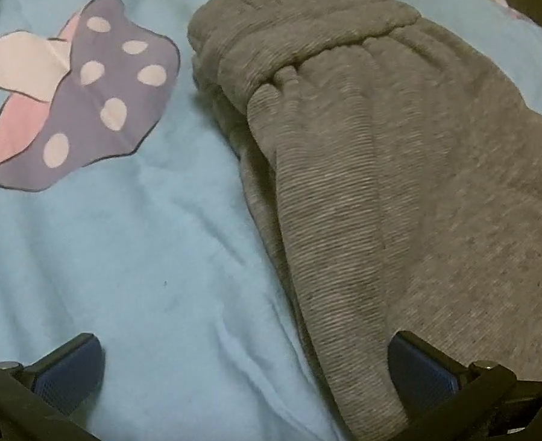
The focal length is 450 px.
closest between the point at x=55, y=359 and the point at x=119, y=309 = the point at x=55, y=359
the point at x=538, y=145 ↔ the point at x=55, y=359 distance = 24.2 cm
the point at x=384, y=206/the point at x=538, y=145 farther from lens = the point at x=538, y=145
